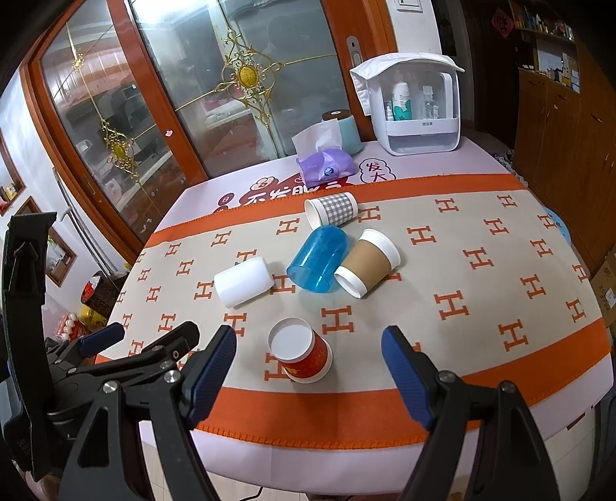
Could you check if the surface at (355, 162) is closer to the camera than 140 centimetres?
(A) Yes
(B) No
(A) Yes
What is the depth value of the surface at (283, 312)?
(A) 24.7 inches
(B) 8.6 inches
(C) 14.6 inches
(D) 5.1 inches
(C) 14.6 inches
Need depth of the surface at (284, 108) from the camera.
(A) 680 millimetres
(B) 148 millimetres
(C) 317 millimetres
(A) 680 millimetres
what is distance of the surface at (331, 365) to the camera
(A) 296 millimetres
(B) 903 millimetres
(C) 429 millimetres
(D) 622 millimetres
(A) 296 millimetres
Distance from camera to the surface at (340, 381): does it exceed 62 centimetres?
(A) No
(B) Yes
(A) No
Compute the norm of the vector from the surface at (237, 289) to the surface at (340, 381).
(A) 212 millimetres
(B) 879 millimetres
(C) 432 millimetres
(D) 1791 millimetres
(A) 212 millimetres
